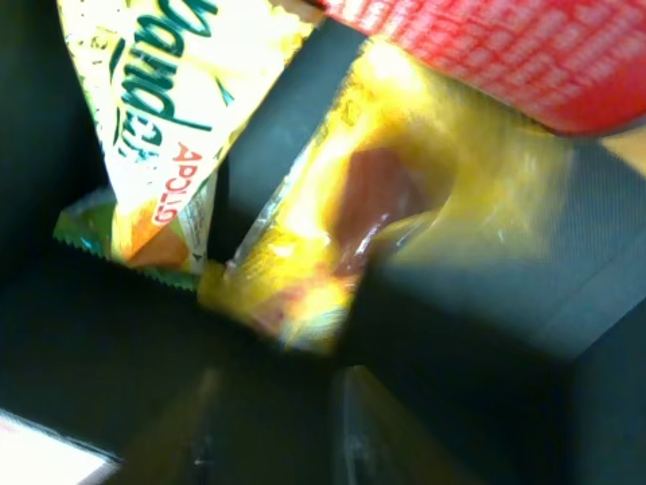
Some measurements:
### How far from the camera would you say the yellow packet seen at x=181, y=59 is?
The photo places the yellow packet seen at x=181, y=59 at a depth of 8.8 cm.

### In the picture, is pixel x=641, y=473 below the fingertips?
Yes.

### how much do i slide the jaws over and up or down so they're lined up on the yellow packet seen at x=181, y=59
You point straight at the yellow packet seen at x=181, y=59 after moving 1.9 cm to the left and 6.8 cm up.

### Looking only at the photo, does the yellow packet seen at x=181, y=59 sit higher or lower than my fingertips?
In the photo, the yellow packet seen at x=181, y=59 appears higher than the fingertips.

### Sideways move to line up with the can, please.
The TCP must translate sideways to align with the can, by 4.5 cm to the right.

